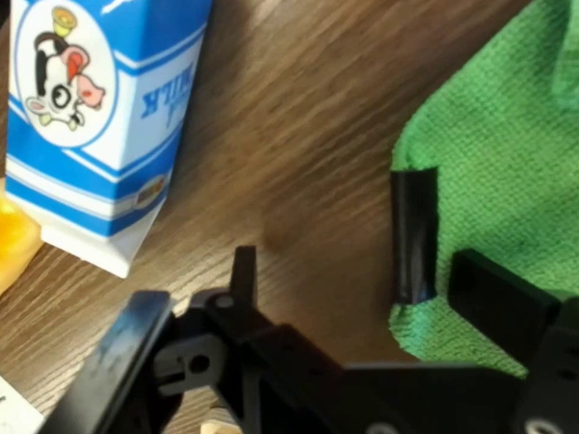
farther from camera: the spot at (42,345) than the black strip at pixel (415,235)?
Yes

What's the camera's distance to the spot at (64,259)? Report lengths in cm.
20.6

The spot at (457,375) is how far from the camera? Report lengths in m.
0.094

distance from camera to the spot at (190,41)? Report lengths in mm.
137

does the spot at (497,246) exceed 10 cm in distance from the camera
Yes

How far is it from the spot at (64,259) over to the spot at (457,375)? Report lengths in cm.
18.1

